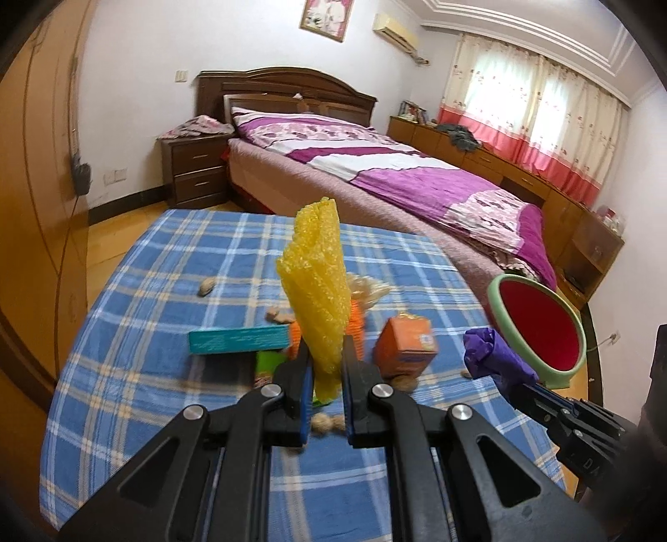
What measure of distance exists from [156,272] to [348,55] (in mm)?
2884

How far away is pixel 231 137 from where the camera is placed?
1.49 meters

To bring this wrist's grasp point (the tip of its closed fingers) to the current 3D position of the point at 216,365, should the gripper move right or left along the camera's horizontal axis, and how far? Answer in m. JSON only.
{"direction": "left", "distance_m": 0.109}

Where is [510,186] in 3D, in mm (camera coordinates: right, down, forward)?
(2089, -1036, 2310)

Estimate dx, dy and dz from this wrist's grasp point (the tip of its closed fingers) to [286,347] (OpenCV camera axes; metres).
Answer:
(-0.038, 0.026, 0.079)

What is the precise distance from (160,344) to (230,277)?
132 mm

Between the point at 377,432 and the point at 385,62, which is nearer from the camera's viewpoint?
the point at 377,432

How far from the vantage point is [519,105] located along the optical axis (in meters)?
1.98

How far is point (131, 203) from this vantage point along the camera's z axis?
4.619ft

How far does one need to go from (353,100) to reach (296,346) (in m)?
2.92

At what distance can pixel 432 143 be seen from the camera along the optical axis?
109.49 inches

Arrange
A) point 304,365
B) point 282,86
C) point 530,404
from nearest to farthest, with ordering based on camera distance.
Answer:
point 304,365
point 530,404
point 282,86

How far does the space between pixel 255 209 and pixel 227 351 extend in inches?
56.18

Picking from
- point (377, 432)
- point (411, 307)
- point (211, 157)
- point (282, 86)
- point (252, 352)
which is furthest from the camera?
point (282, 86)

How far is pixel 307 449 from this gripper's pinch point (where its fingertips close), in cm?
11.8

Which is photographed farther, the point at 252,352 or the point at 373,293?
the point at 373,293

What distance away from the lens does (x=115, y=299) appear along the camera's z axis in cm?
23.7

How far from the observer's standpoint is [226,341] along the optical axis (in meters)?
0.19

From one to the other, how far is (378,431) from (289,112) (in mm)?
2341

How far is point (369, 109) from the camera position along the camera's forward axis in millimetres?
2585

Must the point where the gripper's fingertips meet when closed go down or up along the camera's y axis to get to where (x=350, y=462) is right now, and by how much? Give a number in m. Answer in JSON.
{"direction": "down", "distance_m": 0.119}

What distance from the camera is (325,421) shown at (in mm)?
189

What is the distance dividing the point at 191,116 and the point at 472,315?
6.679 feet

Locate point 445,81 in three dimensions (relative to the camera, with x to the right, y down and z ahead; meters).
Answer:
(1.600, -2.708, 2.538)

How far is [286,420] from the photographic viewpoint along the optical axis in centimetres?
6.4

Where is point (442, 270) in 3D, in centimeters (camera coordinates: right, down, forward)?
(20.3, -0.9, 43.6)

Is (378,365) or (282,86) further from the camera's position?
(282,86)
